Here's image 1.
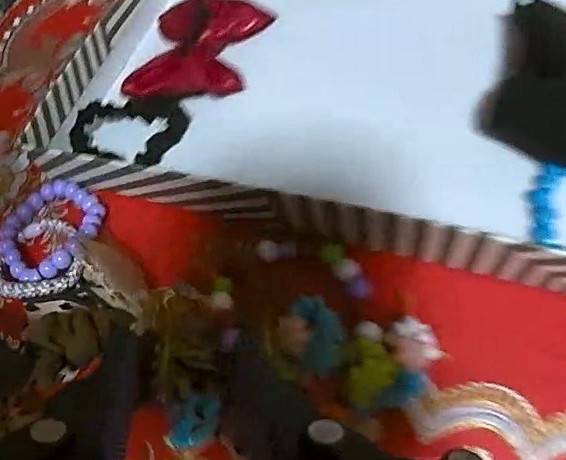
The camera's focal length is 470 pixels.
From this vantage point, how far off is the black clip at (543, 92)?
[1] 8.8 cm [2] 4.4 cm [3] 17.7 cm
[3] 17.7 cm
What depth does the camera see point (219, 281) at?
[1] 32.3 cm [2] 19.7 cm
[2] 19.7 cm
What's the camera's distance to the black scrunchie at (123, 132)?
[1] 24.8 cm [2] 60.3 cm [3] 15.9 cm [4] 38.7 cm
[1] 24.8 cm
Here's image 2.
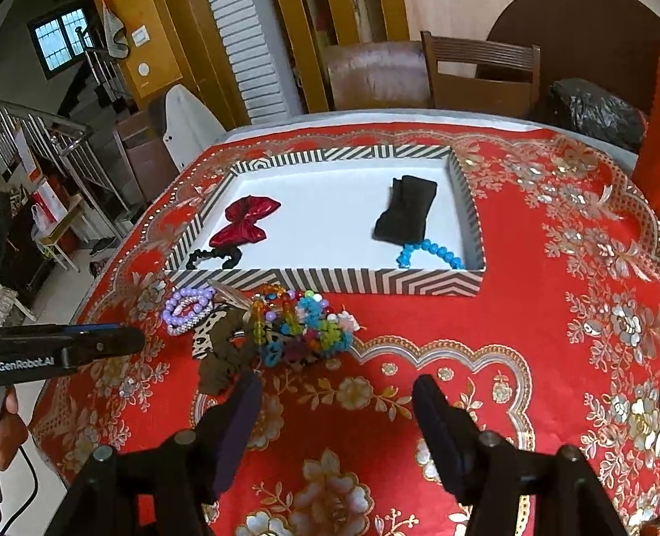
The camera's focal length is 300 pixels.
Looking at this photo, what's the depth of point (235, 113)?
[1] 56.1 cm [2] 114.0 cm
[2] 114.0 cm
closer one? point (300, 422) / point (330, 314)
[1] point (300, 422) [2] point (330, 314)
[1] point (300, 422)
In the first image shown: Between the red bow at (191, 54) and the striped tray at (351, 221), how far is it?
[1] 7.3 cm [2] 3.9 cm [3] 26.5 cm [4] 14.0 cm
[4] 14.0 cm
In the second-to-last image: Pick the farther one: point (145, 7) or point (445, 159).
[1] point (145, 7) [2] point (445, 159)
[1] point (145, 7)
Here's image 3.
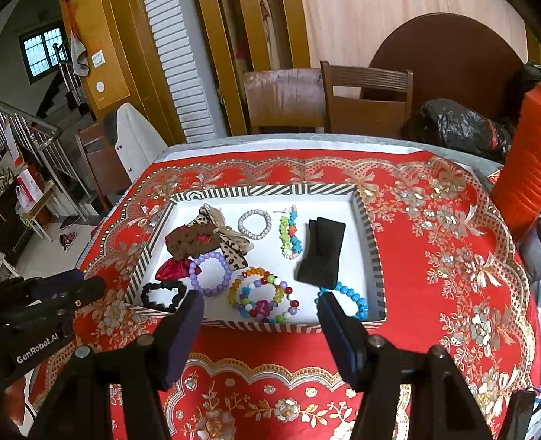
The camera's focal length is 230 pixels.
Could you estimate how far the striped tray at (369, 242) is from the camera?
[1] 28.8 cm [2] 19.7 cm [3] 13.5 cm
[1] 28.8 cm
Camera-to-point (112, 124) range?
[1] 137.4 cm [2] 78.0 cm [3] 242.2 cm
[2] 78.0 cm
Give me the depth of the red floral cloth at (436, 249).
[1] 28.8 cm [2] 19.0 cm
[1] 28.8 cm
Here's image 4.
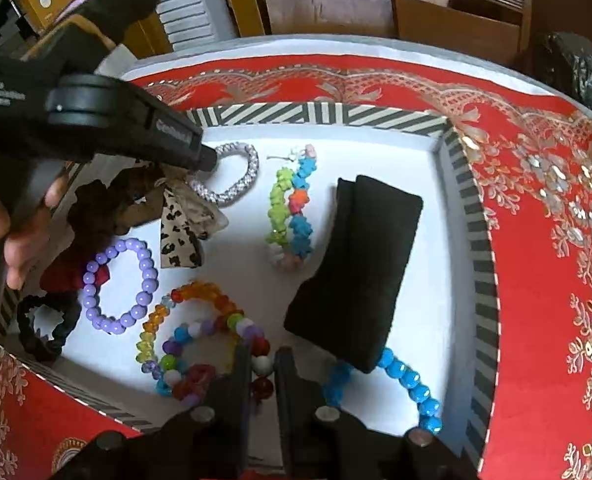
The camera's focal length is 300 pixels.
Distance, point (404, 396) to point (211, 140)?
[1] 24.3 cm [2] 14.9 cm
[1] 24.3 cm
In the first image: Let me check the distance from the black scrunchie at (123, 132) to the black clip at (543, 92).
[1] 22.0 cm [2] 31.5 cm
[1] 22.0 cm
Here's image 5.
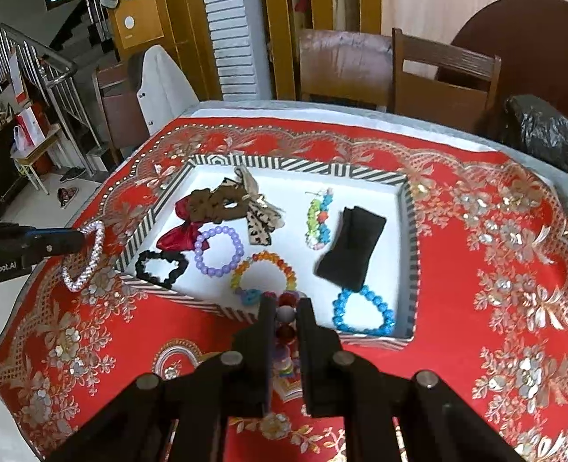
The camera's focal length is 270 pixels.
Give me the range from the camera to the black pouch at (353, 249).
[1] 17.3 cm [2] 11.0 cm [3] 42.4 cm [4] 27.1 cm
[4] 27.1 cm
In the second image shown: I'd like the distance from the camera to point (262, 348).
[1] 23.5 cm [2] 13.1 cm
[1] 23.5 cm
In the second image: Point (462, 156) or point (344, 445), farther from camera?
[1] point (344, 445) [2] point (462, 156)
[2] point (462, 156)
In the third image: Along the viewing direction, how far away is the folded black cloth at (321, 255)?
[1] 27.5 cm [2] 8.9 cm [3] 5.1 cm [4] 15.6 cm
[1] 27.5 cm
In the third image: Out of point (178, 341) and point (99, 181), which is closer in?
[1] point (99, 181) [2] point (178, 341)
[2] point (178, 341)
